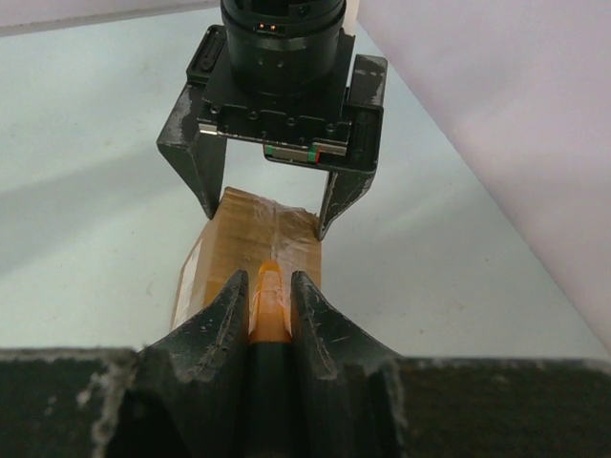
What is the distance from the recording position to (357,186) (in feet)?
0.757

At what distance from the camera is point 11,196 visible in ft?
1.222

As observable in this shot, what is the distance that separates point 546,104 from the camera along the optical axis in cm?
54.7

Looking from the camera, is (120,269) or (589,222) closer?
(120,269)

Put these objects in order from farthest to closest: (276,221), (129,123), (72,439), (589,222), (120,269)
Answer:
1. (589,222)
2. (129,123)
3. (120,269)
4. (276,221)
5. (72,439)

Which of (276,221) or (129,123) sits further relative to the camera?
(129,123)

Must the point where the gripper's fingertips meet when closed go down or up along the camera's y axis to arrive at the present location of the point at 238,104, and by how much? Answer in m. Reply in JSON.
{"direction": "up", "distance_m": 0.084}

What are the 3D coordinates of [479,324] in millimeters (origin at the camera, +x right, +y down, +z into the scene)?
(215, 119, 527)

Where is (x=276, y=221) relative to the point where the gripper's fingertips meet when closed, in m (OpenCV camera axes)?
(-0.007, -0.023, 0.124)

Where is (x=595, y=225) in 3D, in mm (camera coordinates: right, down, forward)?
(372, -4, 558)

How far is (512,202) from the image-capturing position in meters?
0.630

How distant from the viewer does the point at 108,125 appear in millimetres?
443

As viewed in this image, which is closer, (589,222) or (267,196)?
(267,196)

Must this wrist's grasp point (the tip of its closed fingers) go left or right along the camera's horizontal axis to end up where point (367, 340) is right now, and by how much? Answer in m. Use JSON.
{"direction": "right", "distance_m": 0.026}

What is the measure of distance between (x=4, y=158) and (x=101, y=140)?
0.095 metres

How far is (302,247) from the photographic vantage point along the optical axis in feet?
0.891

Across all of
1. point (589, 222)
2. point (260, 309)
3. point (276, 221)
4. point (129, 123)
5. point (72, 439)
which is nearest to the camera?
point (72, 439)

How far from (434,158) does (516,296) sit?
0.730ft

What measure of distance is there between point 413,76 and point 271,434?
2.245 ft

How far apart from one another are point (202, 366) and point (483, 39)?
2.078 ft

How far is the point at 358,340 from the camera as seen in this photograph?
3.34 inches

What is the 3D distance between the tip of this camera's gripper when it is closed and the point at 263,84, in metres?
0.109

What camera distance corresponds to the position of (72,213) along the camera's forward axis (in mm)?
389

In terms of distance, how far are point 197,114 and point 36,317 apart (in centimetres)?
24.6

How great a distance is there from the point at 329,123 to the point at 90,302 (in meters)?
0.285

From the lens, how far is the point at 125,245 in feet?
1.302

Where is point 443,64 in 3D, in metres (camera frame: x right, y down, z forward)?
(0.204, -0.246, 0.629)
